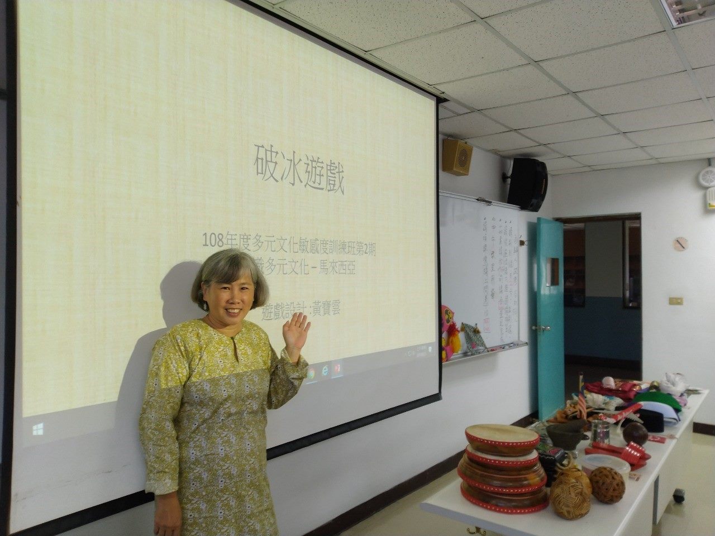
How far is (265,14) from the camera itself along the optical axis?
78.3 inches

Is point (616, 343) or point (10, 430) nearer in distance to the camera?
point (10, 430)

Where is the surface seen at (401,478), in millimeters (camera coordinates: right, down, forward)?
(286, 1370, 3287)

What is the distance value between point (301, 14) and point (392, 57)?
590 mm

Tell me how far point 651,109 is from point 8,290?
357 cm

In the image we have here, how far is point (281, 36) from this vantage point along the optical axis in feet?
6.73

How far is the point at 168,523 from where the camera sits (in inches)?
56.1

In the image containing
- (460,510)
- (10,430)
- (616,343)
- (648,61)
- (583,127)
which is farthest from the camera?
(616,343)

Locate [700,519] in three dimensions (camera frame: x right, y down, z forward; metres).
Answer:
(2.01, 1.48, 2.96)

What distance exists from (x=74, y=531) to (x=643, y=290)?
5.06 metres

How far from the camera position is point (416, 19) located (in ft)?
7.00

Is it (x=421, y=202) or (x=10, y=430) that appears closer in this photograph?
(x=10, y=430)

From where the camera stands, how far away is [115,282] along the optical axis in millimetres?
1513

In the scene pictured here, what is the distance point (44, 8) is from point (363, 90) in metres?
1.41

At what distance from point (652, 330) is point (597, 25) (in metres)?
3.73

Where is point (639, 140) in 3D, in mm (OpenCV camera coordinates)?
(2240, -1013, 4004)

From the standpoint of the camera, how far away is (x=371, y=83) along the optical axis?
8.26 feet

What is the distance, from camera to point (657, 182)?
490cm

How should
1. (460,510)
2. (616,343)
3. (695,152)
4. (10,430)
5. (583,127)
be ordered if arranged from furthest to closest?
(616,343), (695,152), (583,127), (460,510), (10,430)

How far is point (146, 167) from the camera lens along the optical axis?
5.23 feet

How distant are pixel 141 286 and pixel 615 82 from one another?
8.75 feet

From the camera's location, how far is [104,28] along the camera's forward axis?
1499 millimetres
